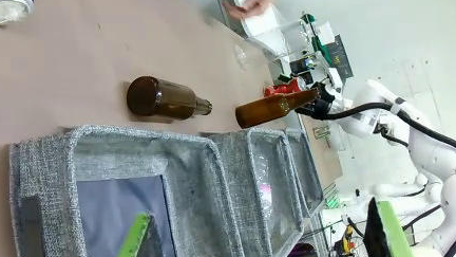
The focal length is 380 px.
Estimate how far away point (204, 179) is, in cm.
51.7
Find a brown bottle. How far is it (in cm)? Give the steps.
Pixel: (150, 96)
Edge pixels: (168, 117), (171, 83)
Size in pixels = √((171 - 168)² + (117 - 83)²) = 34 px
True size ≈ 4.8 cm
Distance = focal length × true size / size in pixels = 380 × 4.8 / 34 = 53.6 cm
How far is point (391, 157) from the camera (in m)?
3.203
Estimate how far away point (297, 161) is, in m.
1.115
